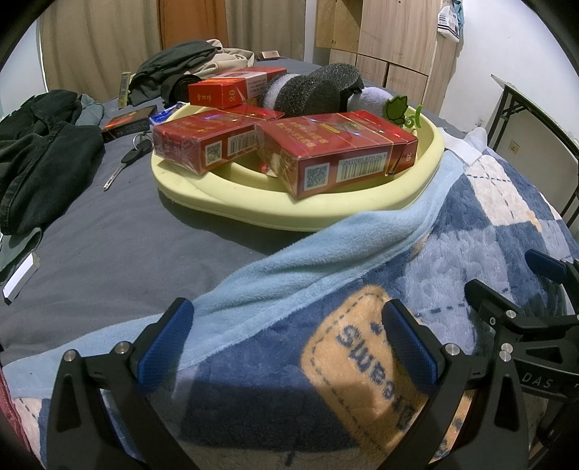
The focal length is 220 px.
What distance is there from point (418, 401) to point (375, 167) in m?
0.127

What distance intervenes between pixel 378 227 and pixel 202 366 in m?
0.102

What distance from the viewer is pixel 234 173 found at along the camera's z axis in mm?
128

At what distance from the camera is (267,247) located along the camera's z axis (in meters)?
0.128

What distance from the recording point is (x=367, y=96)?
0.167m

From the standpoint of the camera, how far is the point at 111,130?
216mm

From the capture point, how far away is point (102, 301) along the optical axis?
0.338 feet

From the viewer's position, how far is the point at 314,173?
99 millimetres

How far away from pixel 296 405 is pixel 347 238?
0.077 m

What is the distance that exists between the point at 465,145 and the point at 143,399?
376mm

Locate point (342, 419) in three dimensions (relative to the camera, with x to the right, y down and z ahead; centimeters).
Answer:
(2.4, 7.7, 7.0)

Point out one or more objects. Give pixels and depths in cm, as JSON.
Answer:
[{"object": "small dark box", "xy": [127, 123], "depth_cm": 21.9}, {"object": "blue plaid blanket", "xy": [470, 260], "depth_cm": 11.6}, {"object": "pale yellow oval tray", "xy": [232, 195], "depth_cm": 10.9}]

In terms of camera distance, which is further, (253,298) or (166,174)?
(166,174)

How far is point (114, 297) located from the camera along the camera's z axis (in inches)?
4.17

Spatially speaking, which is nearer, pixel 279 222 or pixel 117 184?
pixel 279 222

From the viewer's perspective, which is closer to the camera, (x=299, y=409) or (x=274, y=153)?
(x=299, y=409)

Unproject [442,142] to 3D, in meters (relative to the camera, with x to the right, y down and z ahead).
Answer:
(0.157, -0.097, 0.170)

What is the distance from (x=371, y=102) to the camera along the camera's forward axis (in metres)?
0.167
